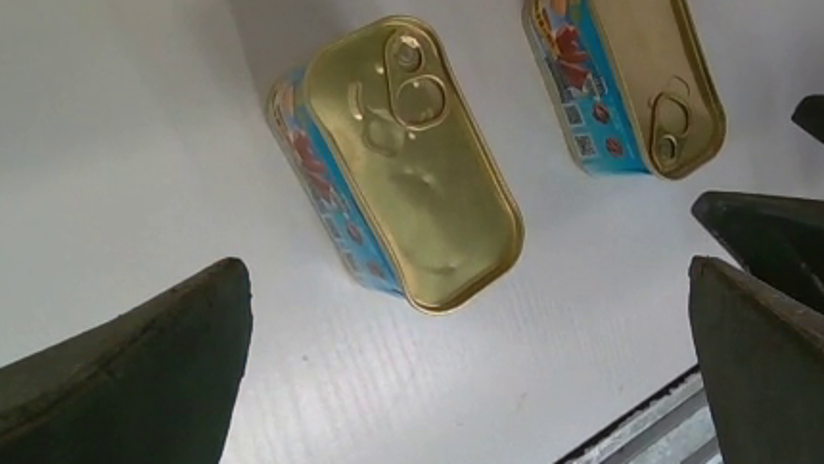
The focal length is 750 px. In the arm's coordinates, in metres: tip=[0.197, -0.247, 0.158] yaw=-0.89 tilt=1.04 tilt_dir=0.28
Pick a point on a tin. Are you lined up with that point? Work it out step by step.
Tin: pixel (386, 150)
Where the gripper would land if it went straight down: (249, 251)
Error right in the picture: about 0.032 m
Error up in the picture: about 0.035 m
Picture right, in the arm's axes = (cos(yaw), sin(yaw)) = (cos(-0.89), sin(-0.89)) = (0.629, -0.777)
Picture up, in the arm's axes = (-sin(yaw), cos(yaw)) = (0.777, 0.629)
Move = error right * picture right + error up * picture up = 0.032 * (0.629, -0.777) + 0.035 * (0.777, 0.629) = (0.047, -0.003) m
Target = tip + move = (0.197, -0.247) + (0.047, -0.003) = (0.244, -0.250) m
Length of the move = sqrt(0.047^2 + (-0.003)^2) = 0.047 m
Lined up (within 0.02 m)? 0.047 >= 0.02, so no
